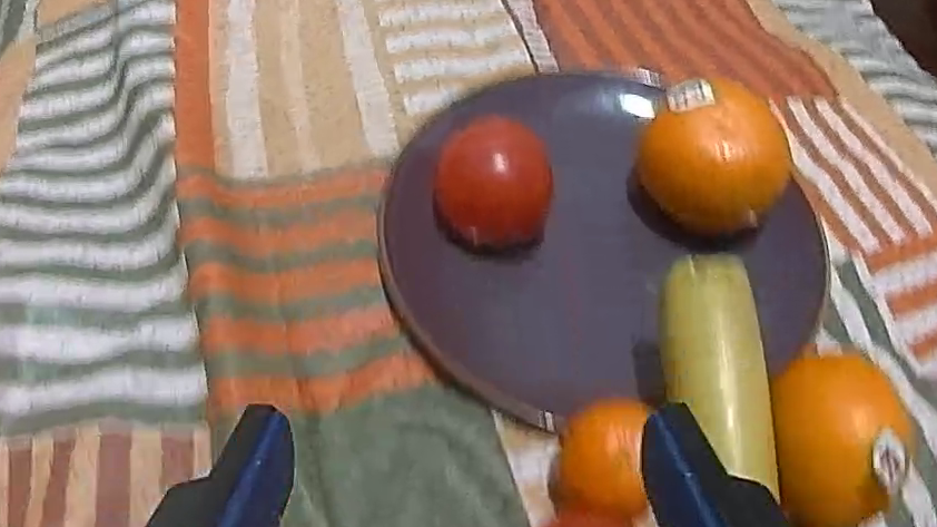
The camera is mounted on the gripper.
(1) A curtain drawn across the picture starting from the left side would cover which first, the stickered orange located at (714,159) or the red tomato located at (494,182)?
Solution: The red tomato.
(2) Is the stickered orange located at (714,159) closest to the left or right edge of the photo?
Solution: Right.
(3) When pixel columns are numbered from the right, which object has the smaller column index, the red tomato located at (494,182) or the long yellow-green fruit located at (720,371)?
Solution: The long yellow-green fruit.
